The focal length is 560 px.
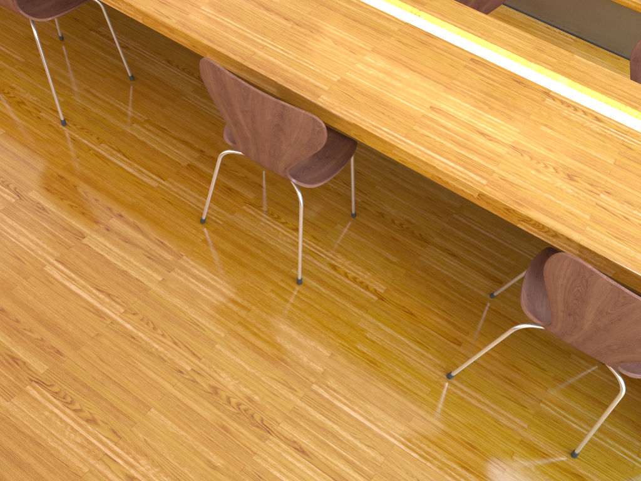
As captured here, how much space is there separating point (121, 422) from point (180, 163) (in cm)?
98

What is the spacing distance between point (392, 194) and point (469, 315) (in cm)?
56

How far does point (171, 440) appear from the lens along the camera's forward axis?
1501mm

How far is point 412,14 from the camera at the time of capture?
1.84 metres

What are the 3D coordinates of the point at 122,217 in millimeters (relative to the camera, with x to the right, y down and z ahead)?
(-682, -79, 1911)

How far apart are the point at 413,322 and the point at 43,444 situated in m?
1.12

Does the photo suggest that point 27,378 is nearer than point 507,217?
No

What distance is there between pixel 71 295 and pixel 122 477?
585 millimetres

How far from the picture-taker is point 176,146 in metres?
2.14

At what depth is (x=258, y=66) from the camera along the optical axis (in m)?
1.53

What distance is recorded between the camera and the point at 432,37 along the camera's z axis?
5.68 ft

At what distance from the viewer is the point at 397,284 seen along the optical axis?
1.90 metres

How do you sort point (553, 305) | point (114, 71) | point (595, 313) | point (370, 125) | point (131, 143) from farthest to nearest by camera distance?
point (114, 71) > point (131, 143) > point (370, 125) > point (553, 305) > point (595, 313)

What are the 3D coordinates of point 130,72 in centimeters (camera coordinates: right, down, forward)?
(-79, -69, 230)

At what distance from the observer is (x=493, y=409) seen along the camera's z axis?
1675 mm

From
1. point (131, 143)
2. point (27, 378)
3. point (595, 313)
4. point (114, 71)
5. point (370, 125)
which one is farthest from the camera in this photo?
point (114, 71)

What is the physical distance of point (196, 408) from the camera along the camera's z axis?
1.56 metres

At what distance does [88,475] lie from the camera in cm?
142

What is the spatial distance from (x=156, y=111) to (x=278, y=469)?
1468 mm

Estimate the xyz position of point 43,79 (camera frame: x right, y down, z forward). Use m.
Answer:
(-1.13, -0.66, 2.26)

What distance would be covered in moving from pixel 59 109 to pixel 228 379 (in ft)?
4.04

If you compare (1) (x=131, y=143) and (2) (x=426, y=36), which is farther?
(1) (x=131, y=143)

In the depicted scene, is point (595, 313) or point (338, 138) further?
point (338, 138)
